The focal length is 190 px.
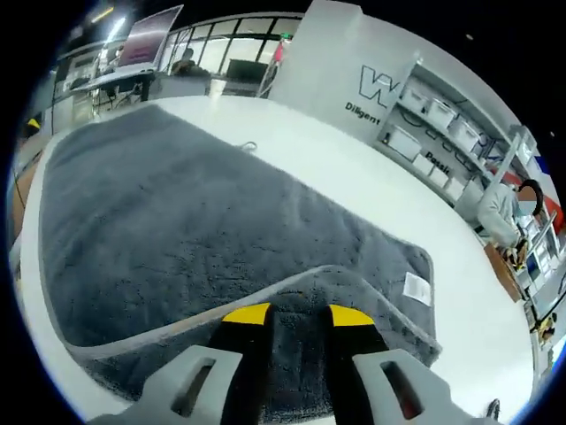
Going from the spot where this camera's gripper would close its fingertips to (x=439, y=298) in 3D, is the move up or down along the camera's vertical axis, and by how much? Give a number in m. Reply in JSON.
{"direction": "down", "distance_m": 0.059}

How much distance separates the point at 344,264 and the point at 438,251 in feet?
0.915

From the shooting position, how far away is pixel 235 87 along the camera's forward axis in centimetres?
197.8

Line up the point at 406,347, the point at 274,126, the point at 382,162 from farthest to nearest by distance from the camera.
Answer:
the point at 382,162 → the point at 274,126 → the point at 406,347

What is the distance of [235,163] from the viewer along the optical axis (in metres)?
0.245

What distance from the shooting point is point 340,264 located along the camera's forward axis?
0.171 meters

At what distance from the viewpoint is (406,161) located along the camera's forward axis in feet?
5.599

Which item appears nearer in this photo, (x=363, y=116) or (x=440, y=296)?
(x=440, y=296)

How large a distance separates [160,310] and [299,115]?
2.938ft

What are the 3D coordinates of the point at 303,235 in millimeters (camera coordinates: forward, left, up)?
(184, -11, -15)

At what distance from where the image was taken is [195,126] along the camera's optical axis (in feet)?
1.017

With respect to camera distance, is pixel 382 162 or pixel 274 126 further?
pixel 382 162

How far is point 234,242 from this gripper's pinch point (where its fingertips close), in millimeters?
73

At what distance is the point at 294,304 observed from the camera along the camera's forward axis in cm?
12.7

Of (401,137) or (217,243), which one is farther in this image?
(401,137)

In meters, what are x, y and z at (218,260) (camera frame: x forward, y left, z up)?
(0.132, 0.055, -0.030)

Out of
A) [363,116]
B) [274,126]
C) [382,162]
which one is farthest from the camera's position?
[363,116]

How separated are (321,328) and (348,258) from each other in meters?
0.081

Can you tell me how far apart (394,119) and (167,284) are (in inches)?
103.82

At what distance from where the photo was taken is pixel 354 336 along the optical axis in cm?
7.1

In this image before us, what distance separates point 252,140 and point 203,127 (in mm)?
111

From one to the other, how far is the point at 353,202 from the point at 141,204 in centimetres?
28.9

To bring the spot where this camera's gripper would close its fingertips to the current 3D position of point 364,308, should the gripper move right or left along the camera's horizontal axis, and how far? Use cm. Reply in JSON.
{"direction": "right", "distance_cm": 5.1}

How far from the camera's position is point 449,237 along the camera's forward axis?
38.8 cm

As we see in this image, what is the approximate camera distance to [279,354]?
0.096 metres

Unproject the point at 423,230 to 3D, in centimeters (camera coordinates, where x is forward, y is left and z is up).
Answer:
(33.3, -28.2, -2.2)

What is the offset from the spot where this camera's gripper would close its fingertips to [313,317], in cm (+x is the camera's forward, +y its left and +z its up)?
(-0.5, -0.4, -1.5)
